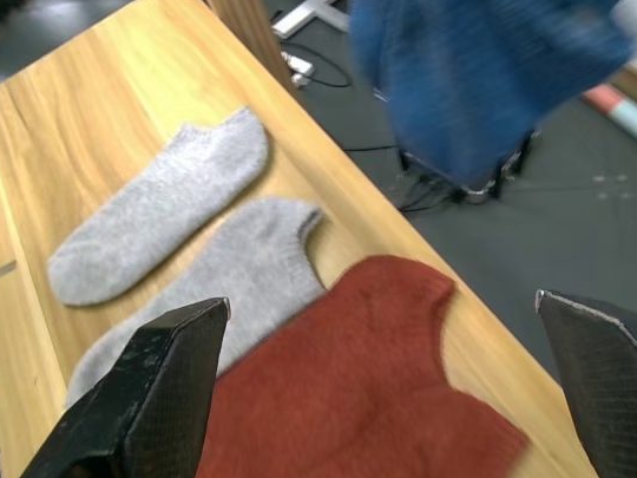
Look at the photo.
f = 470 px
In camera depth, does carrying the clipped red sock at pixel (421, 477) to the grey sock at pixel (204, 167) take it farther from the lens or closer to the lens? Format: JSON

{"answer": "farther"}

Against the grey sock at pixel (204, 167), is the clipped red sock at pixel (421, 477) down or up in the picture? Format: JSON

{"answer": "down"}

Across the image, toward the clipped red sock at pixel (421, 477), which way does the grey sock at pixel (204, 167) need to go? Left or right? Format: JSON

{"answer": "right"}

